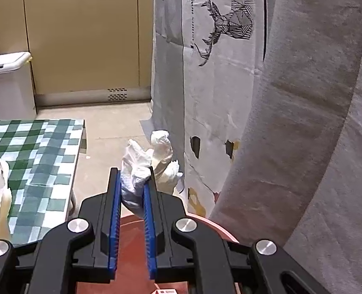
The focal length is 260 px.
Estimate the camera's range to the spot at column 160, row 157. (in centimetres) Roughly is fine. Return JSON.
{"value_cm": 13}
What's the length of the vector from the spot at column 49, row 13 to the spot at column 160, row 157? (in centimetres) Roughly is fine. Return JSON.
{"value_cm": 119}
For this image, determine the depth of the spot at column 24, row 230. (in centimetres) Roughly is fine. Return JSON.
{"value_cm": 29}
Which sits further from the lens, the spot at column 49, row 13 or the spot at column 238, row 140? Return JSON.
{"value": "spot at column 49, row 13"}
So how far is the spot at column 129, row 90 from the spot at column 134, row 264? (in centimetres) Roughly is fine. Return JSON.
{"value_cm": 106}
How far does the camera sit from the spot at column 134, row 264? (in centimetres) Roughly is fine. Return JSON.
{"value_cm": 42}
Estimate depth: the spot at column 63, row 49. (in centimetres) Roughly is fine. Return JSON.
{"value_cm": 110}
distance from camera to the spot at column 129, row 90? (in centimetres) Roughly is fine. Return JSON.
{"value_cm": 133}
